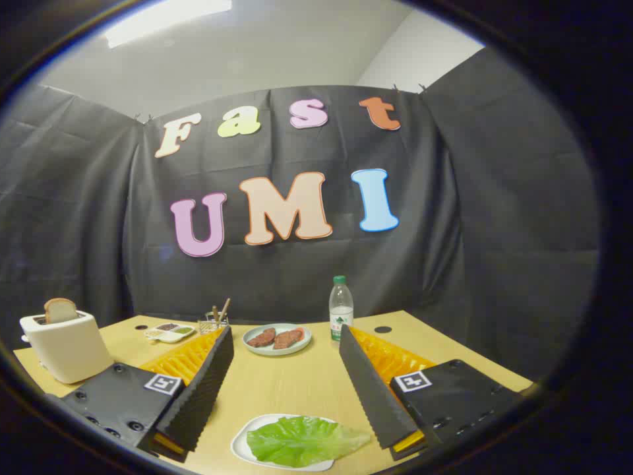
distance from camera to point (x=427, y=107)? 90.8 centimeters
Point (x=457, y=260) or point (x=345, y=105), farther from camera? point (x=345, y=105)
Say the depth of point (x=205, y=150). 94.9 centimeters
